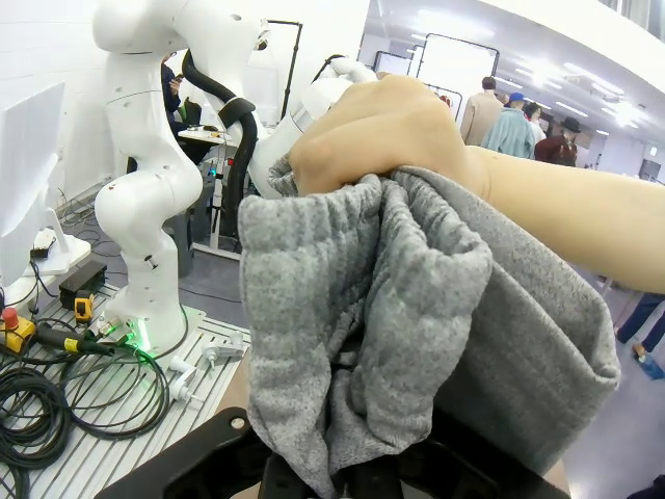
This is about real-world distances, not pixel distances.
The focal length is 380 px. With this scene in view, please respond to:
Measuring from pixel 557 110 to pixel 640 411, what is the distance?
15.075 ft

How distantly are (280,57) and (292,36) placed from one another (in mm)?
166

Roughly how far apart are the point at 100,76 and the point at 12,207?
2846 millimetres

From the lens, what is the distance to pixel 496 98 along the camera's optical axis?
3546mm

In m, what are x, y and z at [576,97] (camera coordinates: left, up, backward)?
(-3.664, 2.447, -4.458)

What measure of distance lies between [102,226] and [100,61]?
118.07 inches

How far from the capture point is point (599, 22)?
2.44m

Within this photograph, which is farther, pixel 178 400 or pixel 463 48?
pixel 463 48

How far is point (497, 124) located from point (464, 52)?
1.13 metres

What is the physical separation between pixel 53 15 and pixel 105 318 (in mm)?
2590

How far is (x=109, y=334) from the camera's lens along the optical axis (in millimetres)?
686

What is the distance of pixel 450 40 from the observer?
3760 mm

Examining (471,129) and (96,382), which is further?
(471,129)

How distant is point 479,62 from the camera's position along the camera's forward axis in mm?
3673

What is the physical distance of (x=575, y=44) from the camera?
2.89m

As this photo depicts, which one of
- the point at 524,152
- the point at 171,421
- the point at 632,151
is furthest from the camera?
the point at 632,151

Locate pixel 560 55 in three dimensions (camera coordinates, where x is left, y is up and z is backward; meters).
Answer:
(-2.775, 2.487, -3.509)

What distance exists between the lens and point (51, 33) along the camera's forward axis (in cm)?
177.4

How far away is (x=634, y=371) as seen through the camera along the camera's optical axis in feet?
7.07

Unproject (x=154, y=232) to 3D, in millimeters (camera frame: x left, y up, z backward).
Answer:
(324, 49, -629)

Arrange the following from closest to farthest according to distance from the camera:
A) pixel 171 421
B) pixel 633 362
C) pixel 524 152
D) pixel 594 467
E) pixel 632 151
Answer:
pixel 171 421, pixel 594 467, pixel 633 362, pixel 524 152, pixel 632 151

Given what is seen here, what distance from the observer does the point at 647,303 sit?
2.20 metres

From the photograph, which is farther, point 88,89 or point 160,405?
point 88,89
